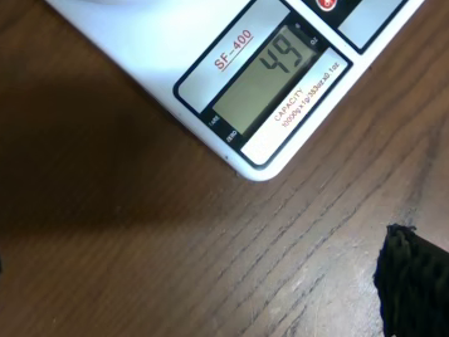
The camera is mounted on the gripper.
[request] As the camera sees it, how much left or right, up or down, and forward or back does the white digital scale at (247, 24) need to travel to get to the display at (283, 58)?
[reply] Right by 16 mm, then down by 15 mm, then forward by 0 mm
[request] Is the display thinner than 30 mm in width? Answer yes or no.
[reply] Yes
